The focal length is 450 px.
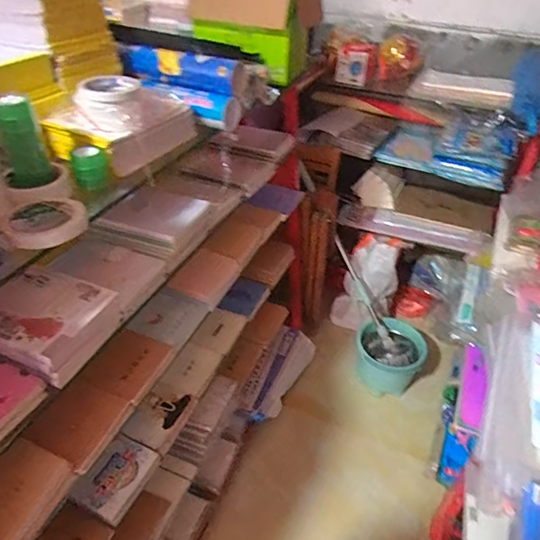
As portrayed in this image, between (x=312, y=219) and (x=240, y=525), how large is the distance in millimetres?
956

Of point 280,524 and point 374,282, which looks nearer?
point 280,524

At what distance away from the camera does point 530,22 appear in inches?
62.59

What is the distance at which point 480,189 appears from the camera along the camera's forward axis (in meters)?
1.63

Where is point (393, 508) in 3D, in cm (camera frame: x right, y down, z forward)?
(36.5, 70.6, 131.7)

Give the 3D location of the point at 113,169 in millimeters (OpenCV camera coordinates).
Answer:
(-246, -159, 699)

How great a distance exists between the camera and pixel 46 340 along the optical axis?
61.3 cm

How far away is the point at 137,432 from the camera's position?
0.93 metres

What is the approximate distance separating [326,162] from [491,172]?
56.5 cm

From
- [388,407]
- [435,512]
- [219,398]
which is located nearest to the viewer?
[219,398]

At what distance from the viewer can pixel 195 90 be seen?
2.850 feet

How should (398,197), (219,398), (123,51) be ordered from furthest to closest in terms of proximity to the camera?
(398,197) > (219,398) > (123,51)

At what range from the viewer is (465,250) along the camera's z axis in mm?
1656

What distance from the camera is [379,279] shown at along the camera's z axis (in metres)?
1.69

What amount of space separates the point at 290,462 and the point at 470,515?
0.66m

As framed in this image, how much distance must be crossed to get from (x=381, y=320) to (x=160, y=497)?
100.4cm

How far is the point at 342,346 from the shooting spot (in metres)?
1.72

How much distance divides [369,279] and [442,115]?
0.62 m

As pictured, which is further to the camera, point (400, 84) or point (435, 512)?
point (400, 84)

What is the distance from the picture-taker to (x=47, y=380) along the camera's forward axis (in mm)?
616

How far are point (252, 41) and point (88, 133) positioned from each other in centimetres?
52.8

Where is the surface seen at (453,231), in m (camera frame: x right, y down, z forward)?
(0.699, -0.146, 1.696)

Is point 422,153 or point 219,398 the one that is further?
point 422,153
